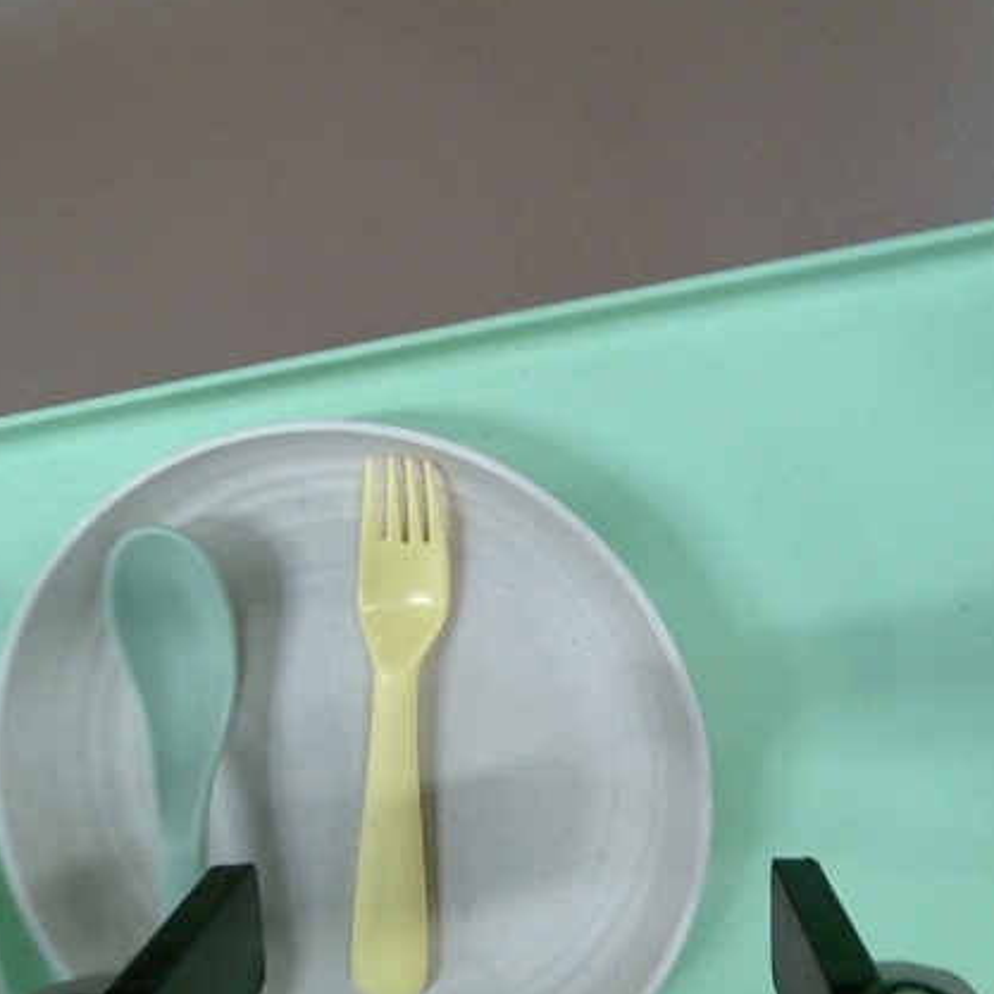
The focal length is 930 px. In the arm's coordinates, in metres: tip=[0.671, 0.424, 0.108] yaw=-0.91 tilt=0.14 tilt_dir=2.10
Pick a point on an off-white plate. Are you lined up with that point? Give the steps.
Off-white plate: pixel (551, 778)
Where the gripper would land: (586, 718)
Error right in the picture ≈ -0.011 m
Error up in the picture ≈ -0.018 m
Picture right, in the arm's axes = (cos(yaw), sin(yaw)) = (cos(-0.91), sin(-0.91)) = (0.614, -0.790)
Picture up, in the arm's axes = (-sin(yaw), cos(yaw)) = (0.790, 0.614)
Move = error right · picture right + error up · picture up = -0.011 · (0.614, -0.790) + (-0.018) · (0.790, 0.614) = (-0.021, -0.002) m
Goal = tip + move = (0.671, 0.424) + (-0.021, -0.002) = (0.650, 0.422) m
Distance to move = √((-0.021)² + (-0.002)²) = 0.021 m
Lined up (within 0.02 m)? 0.021 ≥ 0.02, so no
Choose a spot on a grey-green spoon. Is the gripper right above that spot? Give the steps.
Grey-green spoon: pixel (175, 682)
Where the gripper would land: (586, 718)
Error right in the picture ≈ -0.120 m
Error up in the picture ≈ 0.010 m
Picture right, in the arm's axes = (cos(yaw), sin(yaw)) = (cos(-0.91), sin(-0.91)) = (0.614, -0.790)
Picture up, in the arm's axes = (-sin(yaw), cos(yaw)) = (0.790, 0.614)
Move = error right · picture right + error up · picture up = -0.120 · (0.614, -0.790) + 0.010 · (0.790, 0.614) = (-0.066, 0.101) m
Goal = tip + move = (0.671, 0.424) + (-0.066, 0.101) = (0.605, 0.525) m
Distance to move = √((-0.066)² + 0.101²) = 0.121 m
Lined up (within 0.02 m)? 0.121 ≥ 0.02, so no
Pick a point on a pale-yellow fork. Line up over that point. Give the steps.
Pale-yellow fork: pixel (396, 732)
Where the gripper would land: (586, 718)
Error right in the picture ≈ -0.054 m
Error up in the picture ≈ -0.004 m
Picture right, in the arm's axes = (cos(yaw), sin(yaw)) = (cos(-0.91), sin(-0.91)) = (0.614, -0.790)
Picture up, in the arm's axes = (-sin(yaw), cos(yaw)) = (0.790, 0.614)
Move = error right · picture right + error up · picture up = -0.054 · (0.614, -0.790) + (-0.004) · (0.790, 0.614) = (-0.036, 0.040) m
Goal = tip + move = (0.671, 0.424) + (-0.036, 0.040) = (0.635, 0.464) m
Distance to move = √((-0.036)² + 0.040²) = 0.054 m
Lined up before the move (within 0.02 m)? 0.054 ≥ 0.02, so no
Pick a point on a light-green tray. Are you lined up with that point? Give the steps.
Light-green tray: pixel (954, 566)
Where the gripper would land: (586, 718)
Error right in the picture ≈ 0.101 m
Error up in the picture ≈ 0.043 m
Picture right, in the arm's axes = (cos(yaw), sin(yaw)) = (cos(-0.91), sin(-0.91)) = (0.614, -0.790)
Picture up, in the arm's axes = (-sin(yaw), cos(yaw)) = (0.790, 0.614)
Move = error right · picture right + error up · picture up = 0.101 · (0.614, -0.790) + 0.043 · (0.790, 0.614) = (0.096, -0.053) m
Goal = tip + move = (0.671, 0.424) + (0.096, -0.053) = (0.767, 0.371) m
Distance to move = √(0.096² + (-0.053)²) = 0.110 m
Lined up (within 0.02 m)? 0.110 ≥ 0.02, so no
